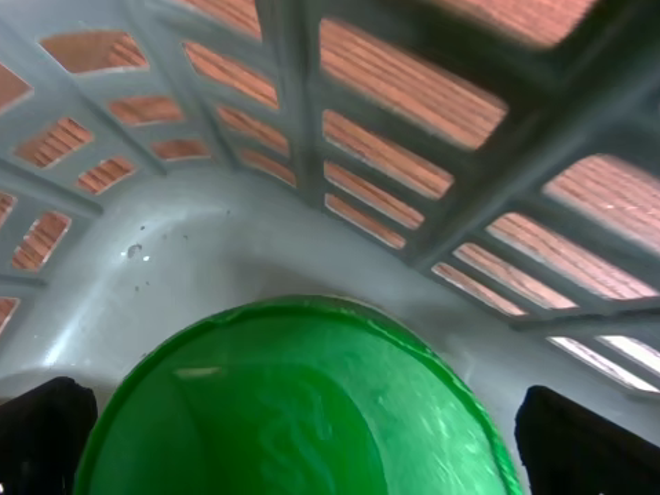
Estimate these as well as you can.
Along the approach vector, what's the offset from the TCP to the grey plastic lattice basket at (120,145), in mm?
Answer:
63 mm
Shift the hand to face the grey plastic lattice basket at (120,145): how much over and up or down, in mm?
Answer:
left 53 mm / up 41 mm
